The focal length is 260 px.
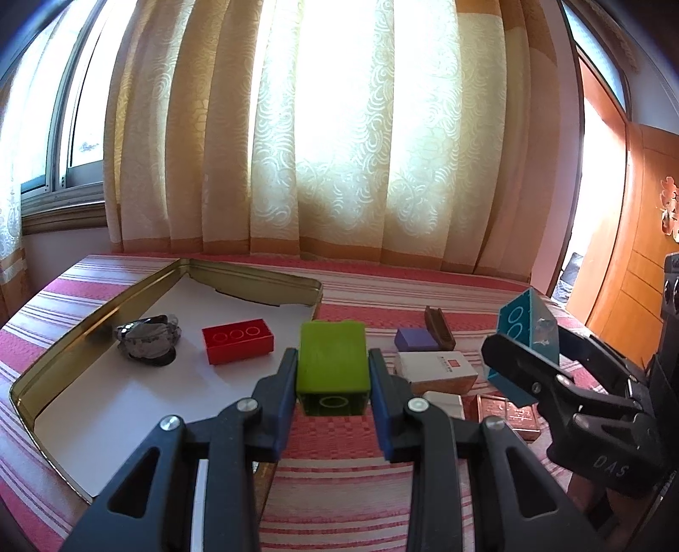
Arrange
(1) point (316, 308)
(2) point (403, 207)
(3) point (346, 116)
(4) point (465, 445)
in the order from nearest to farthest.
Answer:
1. (4) point (465, 445)
2. (1) point (316, 308)
3. (3) point (346, 116)
4. (2) point (403, 207)

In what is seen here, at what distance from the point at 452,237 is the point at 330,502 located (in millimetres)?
552

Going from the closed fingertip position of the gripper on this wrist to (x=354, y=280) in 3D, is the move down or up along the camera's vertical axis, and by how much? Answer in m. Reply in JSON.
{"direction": "up", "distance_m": 0.052}

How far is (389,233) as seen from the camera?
0.509 m

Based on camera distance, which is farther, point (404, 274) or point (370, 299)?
point (404, 274)

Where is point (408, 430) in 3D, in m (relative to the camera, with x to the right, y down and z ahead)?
(0.025, 0.045, 0.071)

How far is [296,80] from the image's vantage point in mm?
327

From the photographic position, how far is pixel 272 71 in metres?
0.296

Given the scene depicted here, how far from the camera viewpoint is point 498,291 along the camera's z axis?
511 millimetres

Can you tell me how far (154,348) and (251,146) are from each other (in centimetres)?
36.0

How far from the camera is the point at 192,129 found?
334 mm

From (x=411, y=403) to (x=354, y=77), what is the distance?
18.83 inches

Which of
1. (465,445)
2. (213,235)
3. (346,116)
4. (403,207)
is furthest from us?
(403,207)

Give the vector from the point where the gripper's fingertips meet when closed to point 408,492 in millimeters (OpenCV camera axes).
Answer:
(53, 103, 1)

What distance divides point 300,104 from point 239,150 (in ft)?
0.440

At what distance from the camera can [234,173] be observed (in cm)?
38.5

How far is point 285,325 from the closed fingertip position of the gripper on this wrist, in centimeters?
16.1

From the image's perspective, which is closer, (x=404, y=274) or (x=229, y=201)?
(x=229, y=201)

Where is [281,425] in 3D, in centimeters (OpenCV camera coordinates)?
(-1.6, 4.4, 7.5)

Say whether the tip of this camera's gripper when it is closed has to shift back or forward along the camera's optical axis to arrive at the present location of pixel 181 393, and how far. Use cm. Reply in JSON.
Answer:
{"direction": "forward", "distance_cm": 4.3}

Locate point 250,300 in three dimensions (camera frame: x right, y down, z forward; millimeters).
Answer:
(-104, 13, 319)

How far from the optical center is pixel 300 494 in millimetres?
126

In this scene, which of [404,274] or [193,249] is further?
[404,274]

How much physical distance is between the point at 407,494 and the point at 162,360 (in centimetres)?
22.5

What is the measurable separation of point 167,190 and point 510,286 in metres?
0.800

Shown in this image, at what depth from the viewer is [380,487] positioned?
136mm

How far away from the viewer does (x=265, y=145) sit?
363 millimetres
